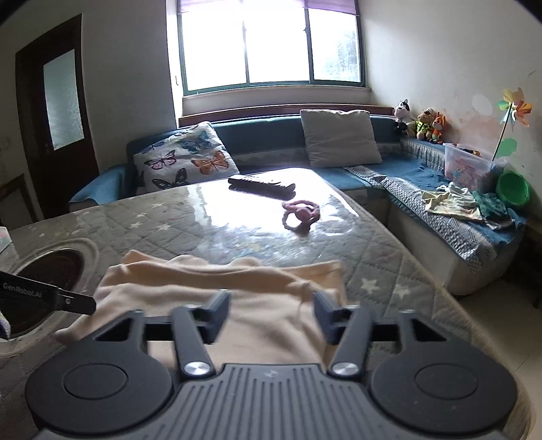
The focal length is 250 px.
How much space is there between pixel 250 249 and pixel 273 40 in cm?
272.9

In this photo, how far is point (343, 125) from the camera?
5.687 ft

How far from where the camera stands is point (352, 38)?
7.104ft

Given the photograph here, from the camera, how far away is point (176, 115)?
69.16 inches

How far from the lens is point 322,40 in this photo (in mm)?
2158

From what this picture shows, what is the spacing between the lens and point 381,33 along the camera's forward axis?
5.881 ft

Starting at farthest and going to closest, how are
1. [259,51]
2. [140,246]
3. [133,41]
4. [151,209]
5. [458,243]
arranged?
[259,51] → [133,41] → [458,243] → [151,209] → [140,246]

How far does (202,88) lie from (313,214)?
2.484 meters

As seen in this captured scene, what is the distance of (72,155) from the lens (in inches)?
68.58

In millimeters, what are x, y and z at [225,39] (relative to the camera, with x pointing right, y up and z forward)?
(-470, 2035, 2010)

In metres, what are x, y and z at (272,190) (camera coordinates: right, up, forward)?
(0.004, 0.091, 0.511)

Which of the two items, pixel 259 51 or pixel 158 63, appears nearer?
pixel 158 63

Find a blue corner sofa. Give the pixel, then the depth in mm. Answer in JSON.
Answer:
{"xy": [389, 169], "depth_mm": 1616}

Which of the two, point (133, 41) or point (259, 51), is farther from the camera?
point (259, 51)

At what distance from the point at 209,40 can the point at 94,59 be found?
1.222 meters

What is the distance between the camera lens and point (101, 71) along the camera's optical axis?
4.440 feet

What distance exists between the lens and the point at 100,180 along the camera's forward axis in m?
1.311

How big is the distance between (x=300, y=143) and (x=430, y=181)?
100.0 centimetres
